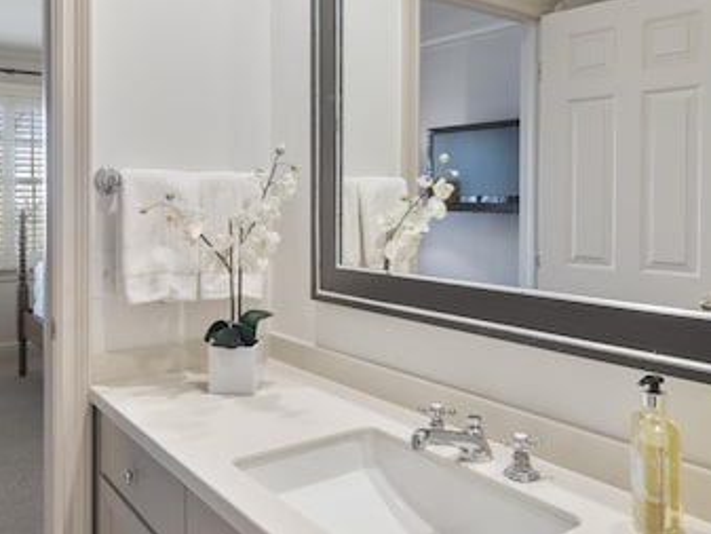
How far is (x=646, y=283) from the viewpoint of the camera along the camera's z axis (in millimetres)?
1161

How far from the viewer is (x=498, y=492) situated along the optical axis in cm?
119

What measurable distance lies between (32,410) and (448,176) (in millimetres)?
3524

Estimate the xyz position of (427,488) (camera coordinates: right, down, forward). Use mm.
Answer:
(128, 406, 1317)

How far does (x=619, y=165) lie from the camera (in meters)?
1.21

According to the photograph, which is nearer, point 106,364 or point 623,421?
point 623,421

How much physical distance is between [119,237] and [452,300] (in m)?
0.85

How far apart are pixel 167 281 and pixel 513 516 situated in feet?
3.30

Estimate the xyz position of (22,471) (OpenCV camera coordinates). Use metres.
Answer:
(-1.58, 0.96, 3.21)

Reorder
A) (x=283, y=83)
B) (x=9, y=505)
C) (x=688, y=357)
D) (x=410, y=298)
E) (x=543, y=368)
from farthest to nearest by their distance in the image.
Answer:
(x=9, y=505), (x=283, y=83), (x=410, y=298), (x=543, y=368), (x=688, y=357)

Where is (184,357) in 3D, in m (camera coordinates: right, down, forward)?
(-0.48, 0.25, 1.90)

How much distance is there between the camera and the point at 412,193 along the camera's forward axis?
159 centimetres

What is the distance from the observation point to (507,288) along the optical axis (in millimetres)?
1362

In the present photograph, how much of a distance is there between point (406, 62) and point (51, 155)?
922mm

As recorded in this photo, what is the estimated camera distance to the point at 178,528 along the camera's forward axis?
131 centimetres

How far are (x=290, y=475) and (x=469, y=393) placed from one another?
40 centimetres

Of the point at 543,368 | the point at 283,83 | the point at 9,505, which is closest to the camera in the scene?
the point at 543,368

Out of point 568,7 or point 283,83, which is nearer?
point 568,7

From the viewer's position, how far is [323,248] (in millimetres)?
1794

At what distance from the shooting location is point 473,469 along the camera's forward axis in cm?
123

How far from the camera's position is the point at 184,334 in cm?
190

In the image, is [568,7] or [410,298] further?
[410,298]

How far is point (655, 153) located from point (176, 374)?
1.30 meters
